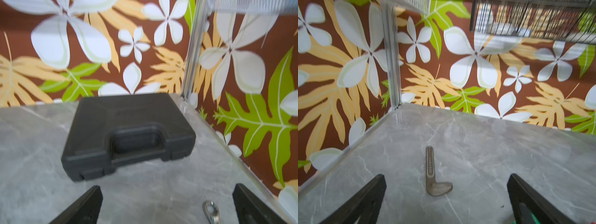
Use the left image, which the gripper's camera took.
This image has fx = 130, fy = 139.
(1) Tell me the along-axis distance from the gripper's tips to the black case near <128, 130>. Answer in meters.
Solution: roughly 0.150 m
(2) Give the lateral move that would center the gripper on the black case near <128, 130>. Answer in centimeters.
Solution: left: 7.0 cm
